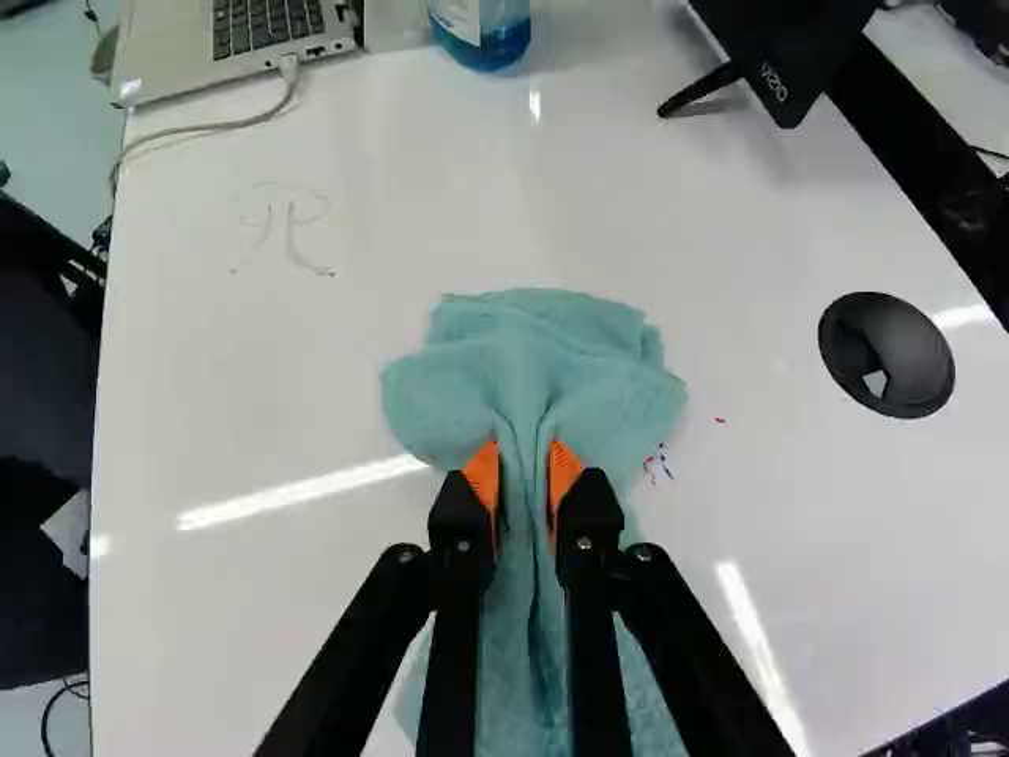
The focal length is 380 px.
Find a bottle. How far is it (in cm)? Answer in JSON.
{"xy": [484, 32], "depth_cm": 29.8}
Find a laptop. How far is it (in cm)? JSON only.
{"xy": [180, 46], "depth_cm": 33.0}
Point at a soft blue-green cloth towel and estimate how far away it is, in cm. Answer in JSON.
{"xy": [446, 398], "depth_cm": 20.7}
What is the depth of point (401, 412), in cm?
20.8
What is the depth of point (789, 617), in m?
0.20
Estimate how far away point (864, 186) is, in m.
0.29
